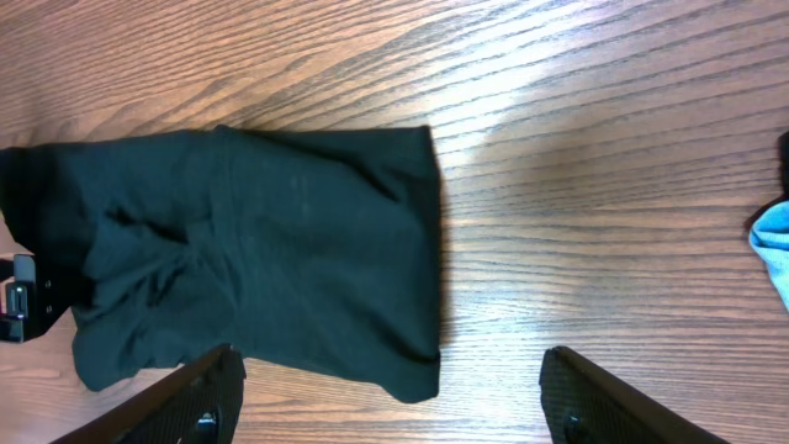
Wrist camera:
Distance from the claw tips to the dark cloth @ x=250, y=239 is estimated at 23.2 cm.
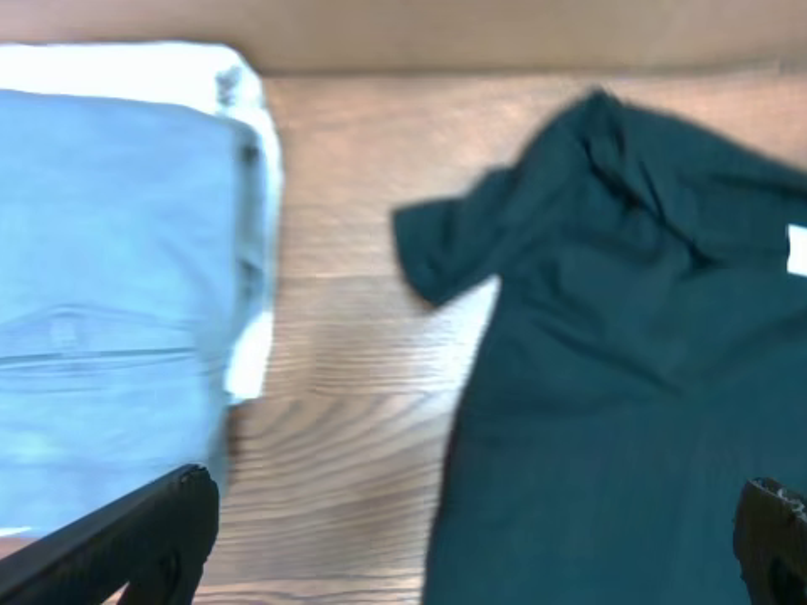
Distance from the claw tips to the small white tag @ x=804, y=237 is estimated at 44.1 cm.
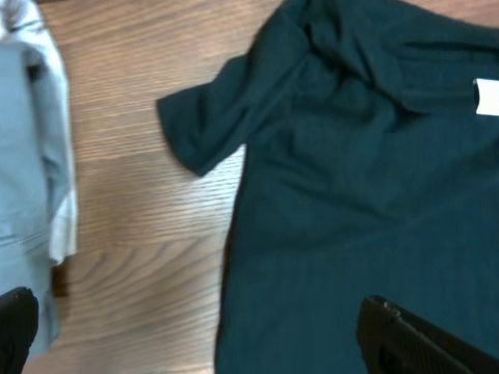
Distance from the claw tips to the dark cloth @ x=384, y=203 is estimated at 30.1 cm.
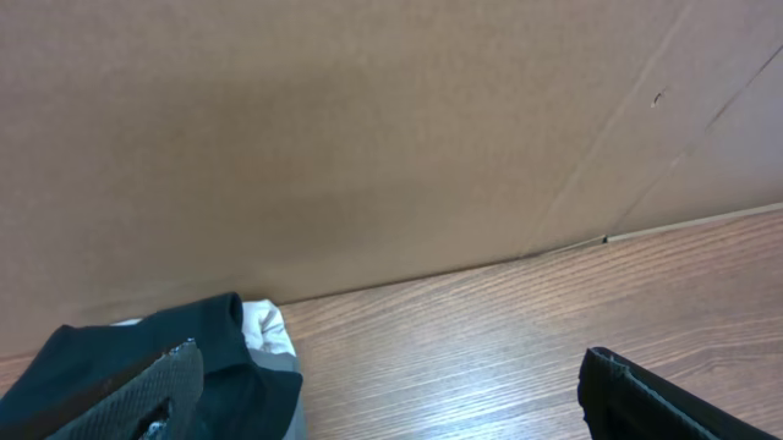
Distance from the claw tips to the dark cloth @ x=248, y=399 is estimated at 23.6 cm.
